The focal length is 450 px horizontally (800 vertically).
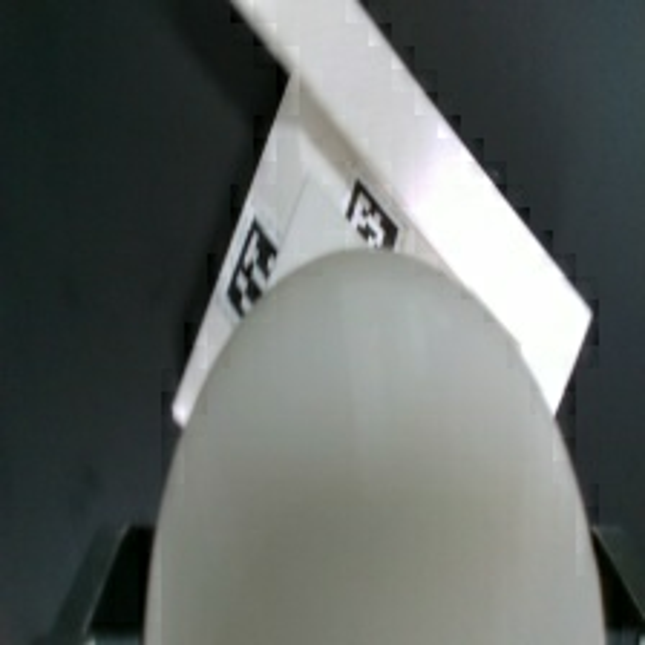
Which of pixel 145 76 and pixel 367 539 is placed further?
pixel 145 76

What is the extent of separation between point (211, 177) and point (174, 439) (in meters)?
0.07

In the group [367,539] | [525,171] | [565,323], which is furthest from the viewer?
[525,171]

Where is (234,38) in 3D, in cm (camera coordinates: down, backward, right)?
(-6.2, -17.9, -3.6)

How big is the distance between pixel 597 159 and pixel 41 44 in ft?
0.75

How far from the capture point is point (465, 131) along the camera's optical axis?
191 millimetres

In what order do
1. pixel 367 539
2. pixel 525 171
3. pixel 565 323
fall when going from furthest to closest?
pixel 525 171
pixel 565 323
pixel 367 539

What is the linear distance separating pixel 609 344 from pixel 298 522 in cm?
19.4

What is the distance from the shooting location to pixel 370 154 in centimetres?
15.8

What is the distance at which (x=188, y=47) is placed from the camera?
0.584 ft

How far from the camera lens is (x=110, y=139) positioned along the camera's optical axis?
0.18 meters

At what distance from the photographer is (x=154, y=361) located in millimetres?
190

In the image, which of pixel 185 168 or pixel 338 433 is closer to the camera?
pixel 338 433

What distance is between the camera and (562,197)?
19.8 centimetres

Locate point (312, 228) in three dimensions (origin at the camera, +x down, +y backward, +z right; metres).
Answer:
(-0.014, -0.129, -0.004)

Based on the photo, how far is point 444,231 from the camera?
16.3cm

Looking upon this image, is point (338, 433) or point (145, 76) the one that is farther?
point (145, 76)

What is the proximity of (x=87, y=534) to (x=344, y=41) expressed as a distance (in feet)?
0.51

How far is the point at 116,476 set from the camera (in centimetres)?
19.4

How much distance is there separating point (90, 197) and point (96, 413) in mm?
50

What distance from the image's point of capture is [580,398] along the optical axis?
20.8 centimetres

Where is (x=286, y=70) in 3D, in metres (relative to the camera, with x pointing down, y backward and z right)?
(-0.055, -0.181, -0.016)

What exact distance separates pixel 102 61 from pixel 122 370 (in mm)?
69
